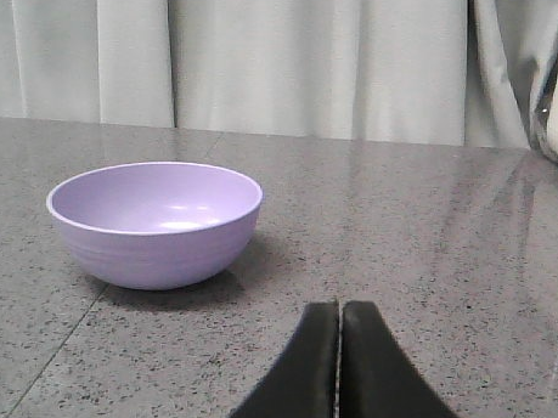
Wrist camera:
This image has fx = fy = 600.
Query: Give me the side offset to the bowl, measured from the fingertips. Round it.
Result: left: 12 centimeters
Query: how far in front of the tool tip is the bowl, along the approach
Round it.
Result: 32 centimeters
